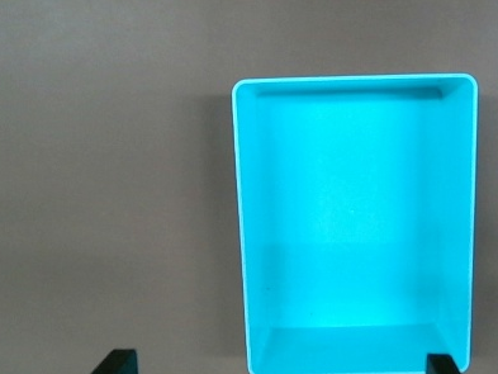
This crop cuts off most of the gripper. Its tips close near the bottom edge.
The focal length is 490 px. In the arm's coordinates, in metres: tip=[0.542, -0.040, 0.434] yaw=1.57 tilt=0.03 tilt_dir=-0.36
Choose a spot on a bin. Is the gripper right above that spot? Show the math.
Bin: at (354, 81)
Going straight down, the gripper lands at: (310, 179)
Error right in the picture ≈ 0.047 m
Error up in the picture ≈ 0.111 m
Picture right, in the arm's axes = (cos(yaw), sin(yaw)) = (cos(1.57), sin(1.57)) = (0.001, 1.000)
Picture up, in the arm's axes = (-sin(yaw), cos(yaw)) = (-1.000, 0.001)
Move = error right * picture right + error up * picture up = 0.047 * (0.001, 1.000) + 0.111 * (-1.000, 0.001) = (-0.111, 0.047) m
Target = tip + move = (0.542, -0.040) + (-0.111, 0.047) = (0.431, 0.007) m
Distance to move = sqrt((-0.111)^2 + 0.047^2) = 0.121 m
Lined up (within 0.02 m)? 0.121 >= 0.02, so no
